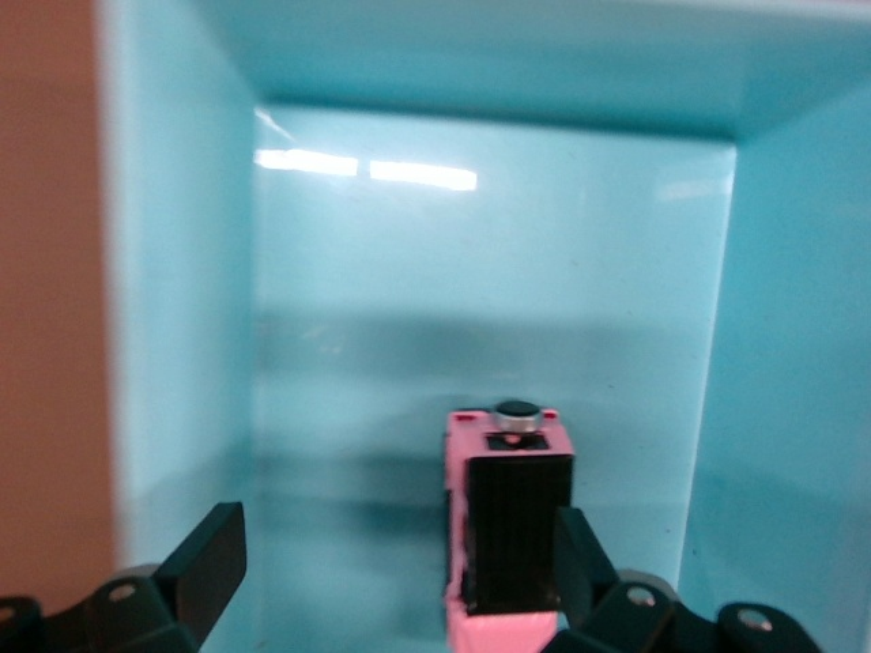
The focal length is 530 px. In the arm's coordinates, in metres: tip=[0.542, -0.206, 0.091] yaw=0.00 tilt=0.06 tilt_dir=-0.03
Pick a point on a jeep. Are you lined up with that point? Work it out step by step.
Jeep: at (506, 529)
Going straight down, the gripper lands at: (402, 429)
Offset right in the picture ≈ 0.041 m
Offset up in the picture ≈ -0.026 m
Picture right, in the arm's axes = (cos(yaw), sin(yaw)) = (cos(0.00), sin(0.00)) = (1.000, 0.000)
Picture up, in the arm's axes = (-sin(yaw), cos(yaw)) = (0.000, 1.000)
Move = offset right × picture right + offset up × picture up = 0.041 × (1.000, 0.000) + (-0.026) × (0.000, 1.000) = (0.041, -0.026) m
New position = tip + move = (0.542, -0.206) + (0.041, -0.026) = (0.583, -0.232) m
Distance to move = √(0.041² + (-0.026)²) = 0.049 m
Lined up (within 0.02 m)? 0.049 ≥ 0.02, so no
